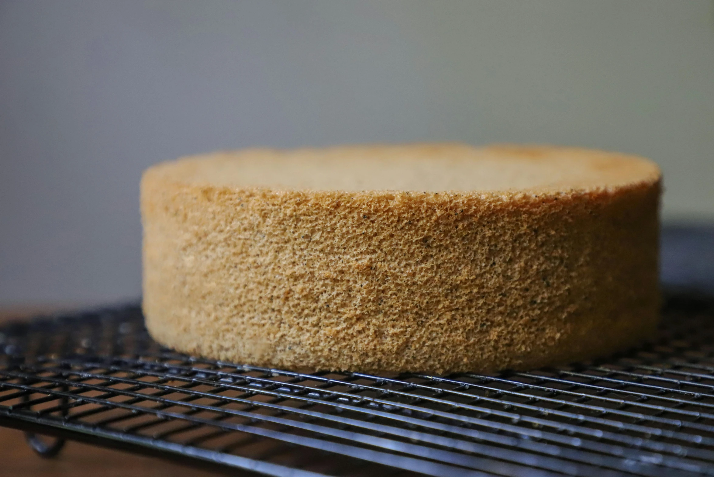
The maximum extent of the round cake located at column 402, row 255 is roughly 19.8 cm.
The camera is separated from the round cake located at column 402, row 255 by 42.7 cm.
